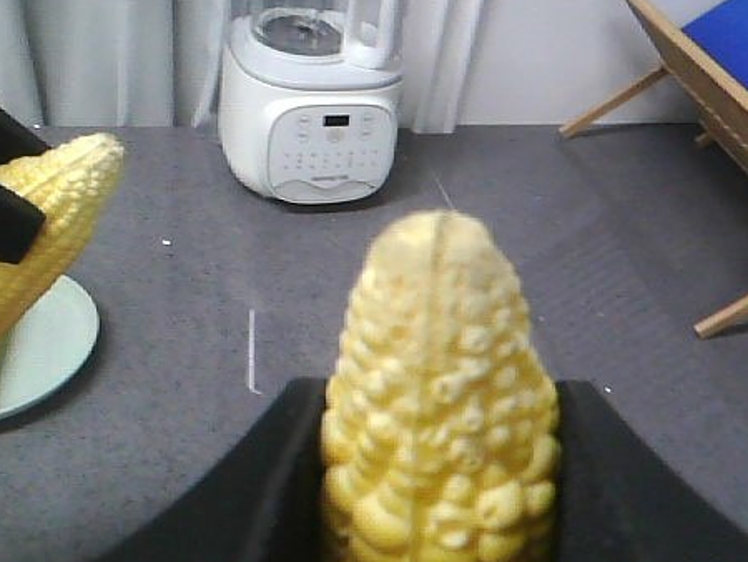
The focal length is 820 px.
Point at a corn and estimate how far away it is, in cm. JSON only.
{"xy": [441, 409], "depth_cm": 9.8}
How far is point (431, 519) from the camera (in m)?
0.097
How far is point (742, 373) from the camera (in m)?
0.873
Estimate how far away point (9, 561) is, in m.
0.583
